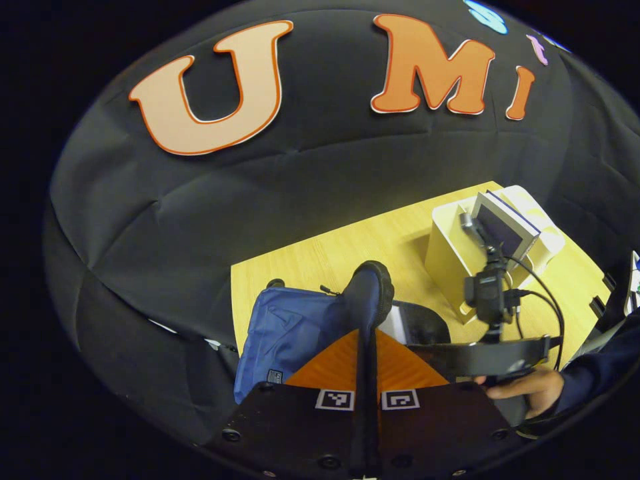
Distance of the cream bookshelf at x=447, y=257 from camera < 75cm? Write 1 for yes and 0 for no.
1
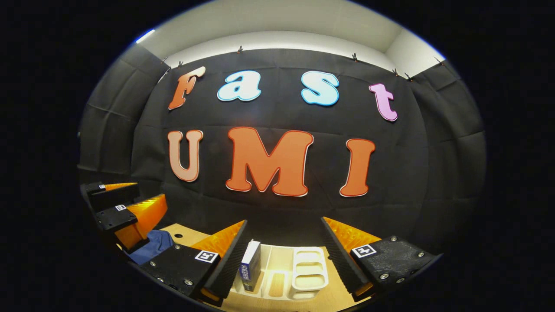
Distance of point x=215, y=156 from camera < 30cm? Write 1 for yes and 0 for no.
0
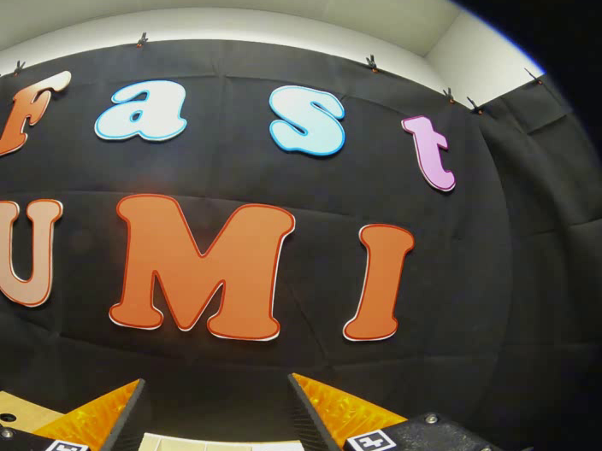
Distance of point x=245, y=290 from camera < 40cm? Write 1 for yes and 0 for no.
0
